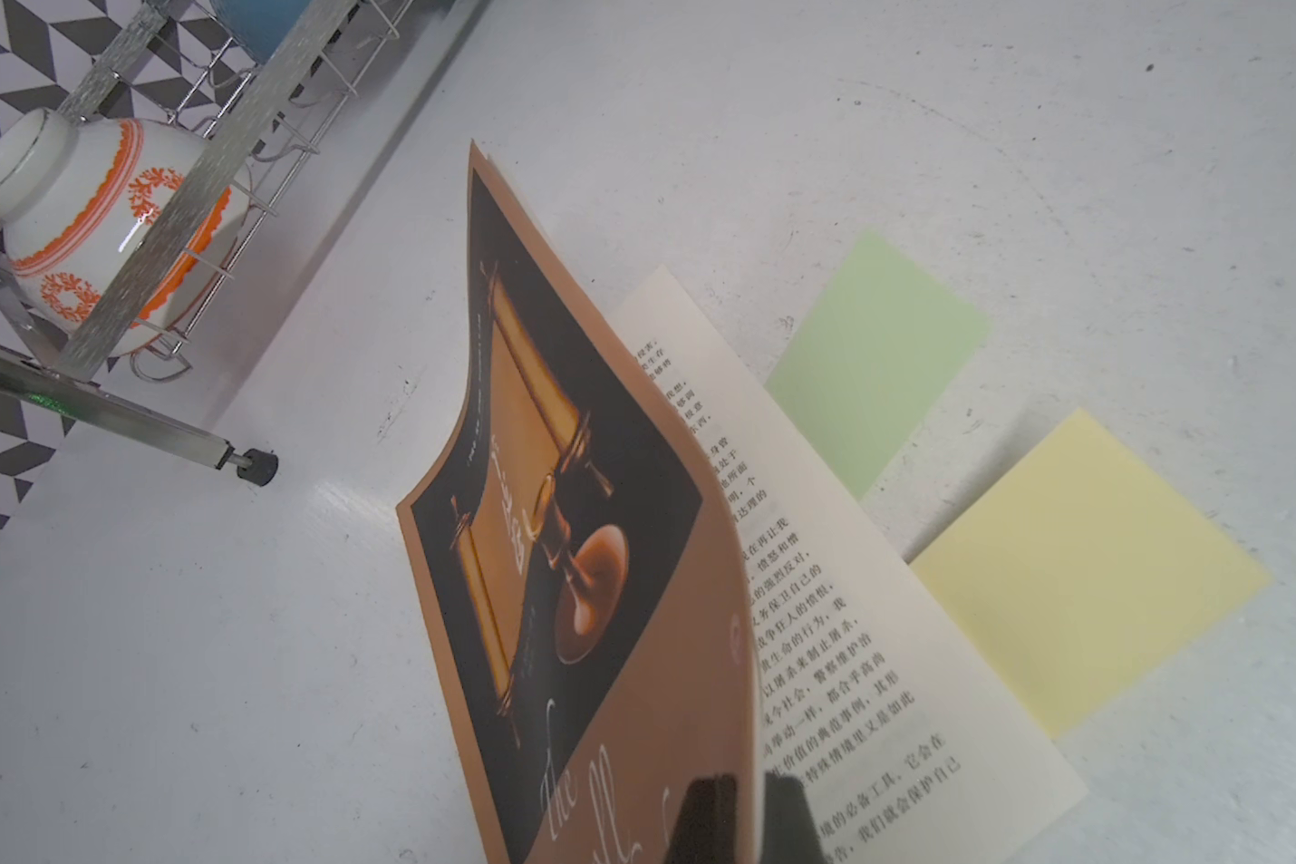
Query: Would the used sticky note @ (885, 339) be on the left or right hand side of a person looking over the camera's shoulder?
Result: Right.
Query: If I add a logo on one half, which half keeps it off the used sticky note @ (885, 339), right or left?
Result: Left.
Query: If the picture were mirrored top-to-bottom, would the used sticky note @ (885, 339) then sit nearer the top edge than the yellow sticky note @ (1079, 574)?
Result: No.
